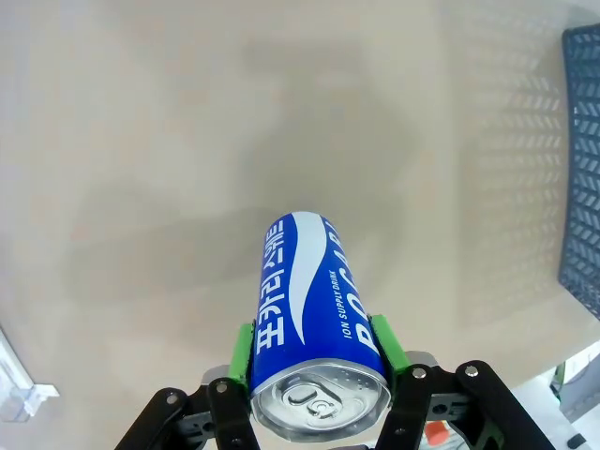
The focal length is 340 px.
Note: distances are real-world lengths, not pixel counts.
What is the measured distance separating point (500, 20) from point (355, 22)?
5.09 inches

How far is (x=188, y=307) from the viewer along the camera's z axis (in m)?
0.263

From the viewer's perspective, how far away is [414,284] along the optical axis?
11.09 inches

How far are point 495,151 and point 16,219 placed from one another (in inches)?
16.17

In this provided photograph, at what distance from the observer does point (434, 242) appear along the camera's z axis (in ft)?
0.881

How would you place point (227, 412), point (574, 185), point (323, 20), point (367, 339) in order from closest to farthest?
point (227, 412)
point (367, 339)
point (323, 20)
point (574, 185)

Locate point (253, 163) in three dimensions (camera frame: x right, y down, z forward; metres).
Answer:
(-0.037, -0.055, 0.228)

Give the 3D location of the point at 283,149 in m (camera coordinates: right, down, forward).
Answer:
(-0.016, -0.064, 0.227)

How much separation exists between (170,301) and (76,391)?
0.605 feet

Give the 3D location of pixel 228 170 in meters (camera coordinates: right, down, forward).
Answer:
(-0.055, -0.050, 0.227)

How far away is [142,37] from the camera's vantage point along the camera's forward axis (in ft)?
0.603

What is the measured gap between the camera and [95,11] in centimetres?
16.8

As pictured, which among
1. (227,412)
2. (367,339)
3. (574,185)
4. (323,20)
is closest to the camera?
(227,412)

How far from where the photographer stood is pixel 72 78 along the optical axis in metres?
0.184

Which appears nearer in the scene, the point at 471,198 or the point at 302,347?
the point at 302,347

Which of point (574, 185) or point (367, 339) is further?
point (574, 185)

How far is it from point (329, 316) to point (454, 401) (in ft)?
0.173

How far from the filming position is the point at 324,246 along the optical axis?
167 mm

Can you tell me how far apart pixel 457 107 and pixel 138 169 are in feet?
0.795

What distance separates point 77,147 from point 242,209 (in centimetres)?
13.6

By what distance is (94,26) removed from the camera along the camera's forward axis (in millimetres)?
173

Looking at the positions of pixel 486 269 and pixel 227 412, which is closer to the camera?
pixel 227 412

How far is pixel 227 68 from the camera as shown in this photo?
0.661 feet
